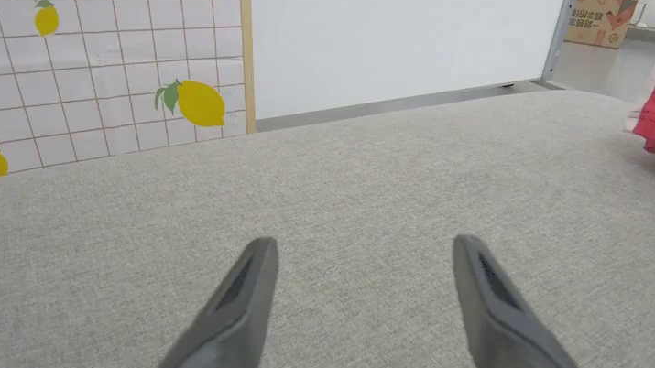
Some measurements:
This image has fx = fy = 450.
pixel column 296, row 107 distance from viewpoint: 109.6 centimetres
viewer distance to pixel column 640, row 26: 296.8 centimetres
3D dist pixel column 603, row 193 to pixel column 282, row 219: 21.2 centimetres
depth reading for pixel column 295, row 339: 16.6 centimetres
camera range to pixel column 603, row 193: 28.5 centimetres
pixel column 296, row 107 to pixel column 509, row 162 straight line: 82.4 centimetres
